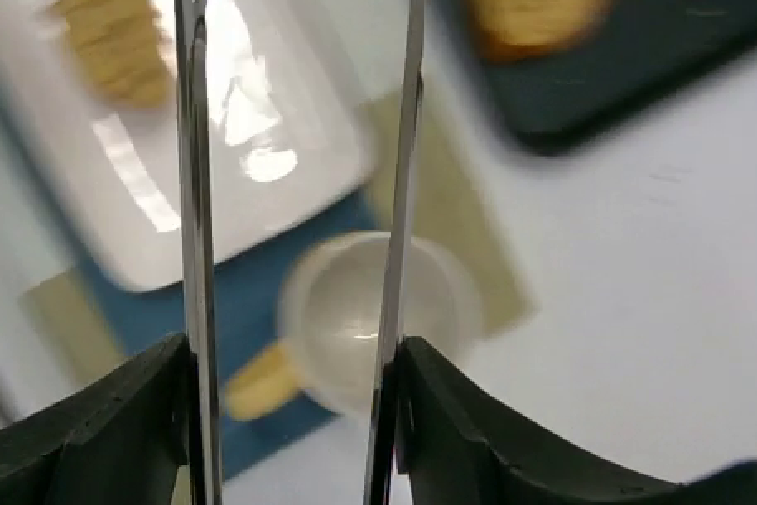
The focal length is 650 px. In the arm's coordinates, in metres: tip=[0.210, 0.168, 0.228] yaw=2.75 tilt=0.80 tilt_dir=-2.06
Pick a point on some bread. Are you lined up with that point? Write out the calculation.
Bread: pixel (103, 5)
Where the gripper would land if lowered straight down: (271, 270)
Gap right in the picture: about -0.080 m
Gap up in the picture: about 0.127 m
Picture right, in the arm's axes = (cos(yaw), sin(yaw)) = (cos(2.75), sin(2.75)) = (-0.924, 0.382)
Picture up, in the arm's axes = (-sin(yaw), cos(yaw)) = (-0.382, -0.924)
Move = gap right * picture right + gap up * picture up = -0.080 * (-0.924, 0.382) + 0.127 * (-0.382, -0.924) = (0.025, -0.148) m
Goal = tip + move = (0.210, 0.168) + (0.025, -0.148) = (0.235, 0.020) m
Length of the move = sqrt(0.025^2 + (-0.148)^2) = 0.150 m
Lined up (within 0.02 m)? 0.150 >= 0.02, so no
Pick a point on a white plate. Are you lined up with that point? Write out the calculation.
White plate: pixel (292, 149)
Where the gripper would land if lowered straight down: (271, 270)
Gap right in the picture: about 0.010 m
Gap up in the picture: about 0.064 m
Picture right, in the arm's axes = (cos(yaw), sin(yaw)) = (cos(2.75), sin(2.75)) = (-0.924, 0.382)
Picture up, in the arm's axes = (-sin(yaw), cos(yaw)) = (-0.382, -0.924)
Move = gap right * picture right + gap up * picture up = 0.010 * (-0.924, 0.382) + 0.064 * (-0.382, -0.924) = (-0.034, -0.055) m
Goal = tip + move = (0.210, 0.168) + (-0.034, -0.055) = (0.176, 0.113) m
Length of the move = sqrt((-0.034)^2 + (-0.055)^2) = 0.065 m
Lined up (within 0.02 m)? 0.065 >= 0.02, so no
